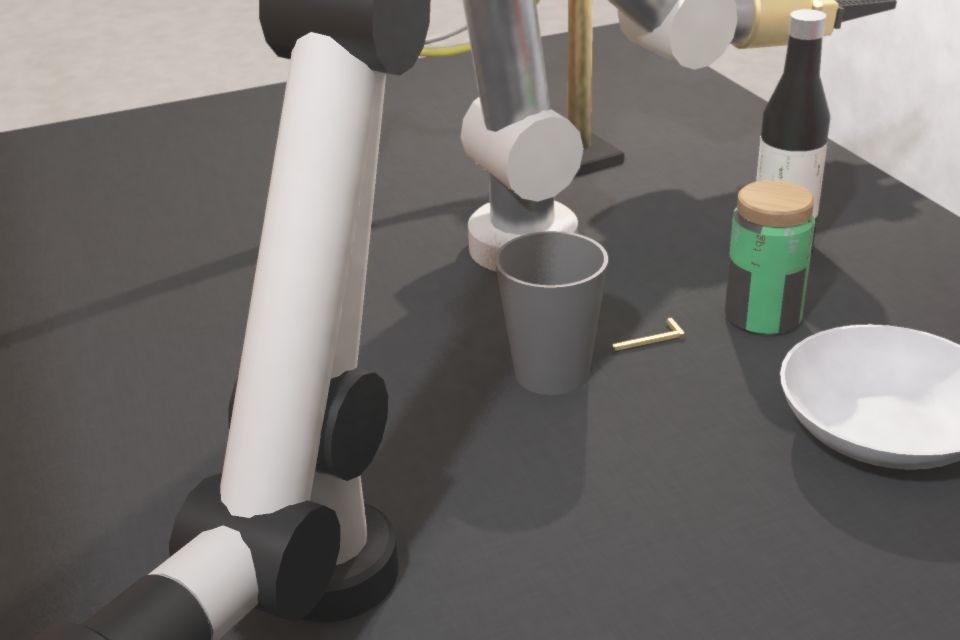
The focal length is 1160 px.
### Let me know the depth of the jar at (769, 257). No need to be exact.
Somewhere near 96 cm.

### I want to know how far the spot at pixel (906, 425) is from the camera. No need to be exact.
Maybe 89 cm.

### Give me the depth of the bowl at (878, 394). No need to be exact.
92 cm, roughly.

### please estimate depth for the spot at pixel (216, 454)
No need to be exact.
Somewhere near 90 cm.

